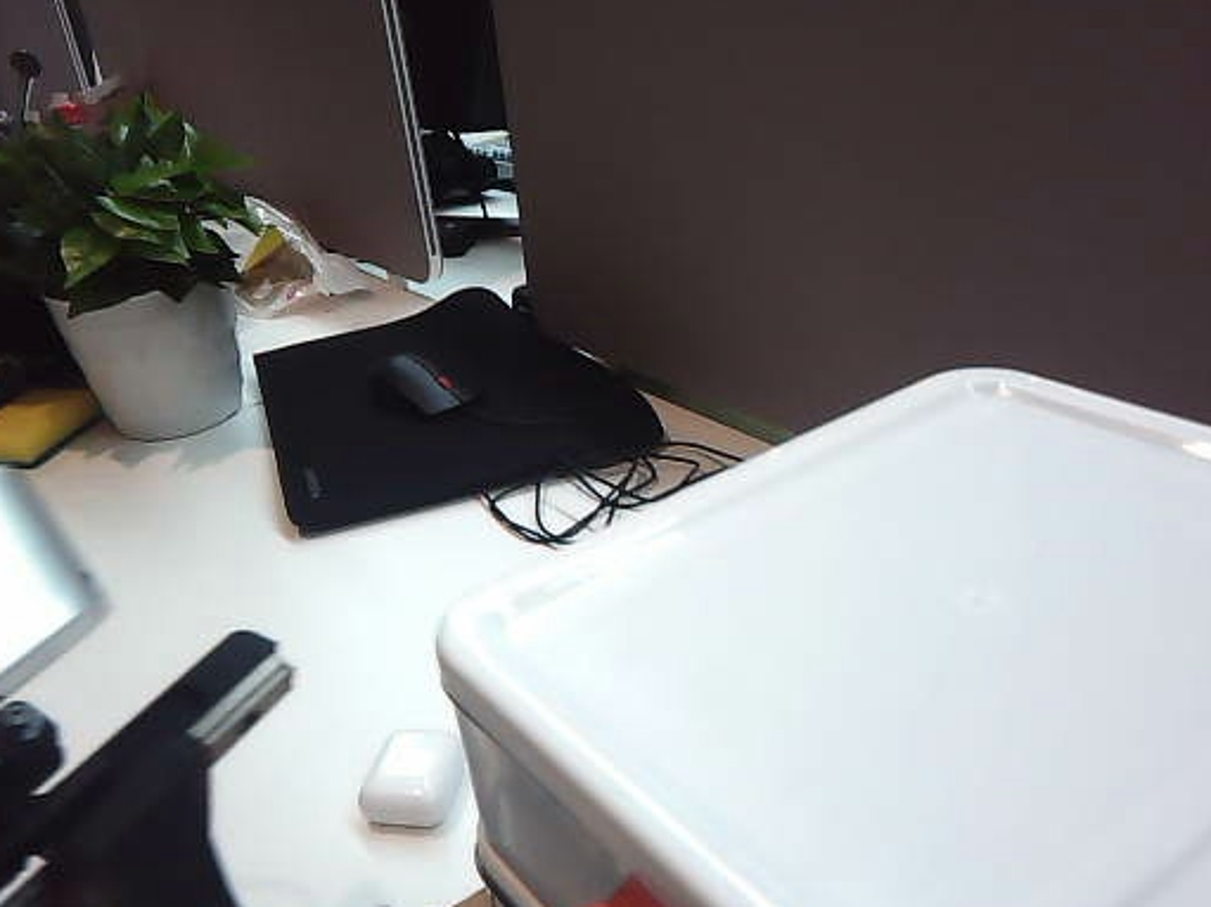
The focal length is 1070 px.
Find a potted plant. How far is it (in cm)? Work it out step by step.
Position in the image: (103, 219)
Opposite edges: (53, 312), (210, 138)
Apparent size = sqrt((210 - 53)^2 + (312 - 138)^2) = 234 px
Real size ≈ 19.2 cm
Distance from the camera = focal length * real size / apparent size = 1070 * 19.2 / 234 = 87.8 cm
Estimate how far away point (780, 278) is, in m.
0.715
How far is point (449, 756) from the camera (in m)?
0.529
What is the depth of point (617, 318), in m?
0.891
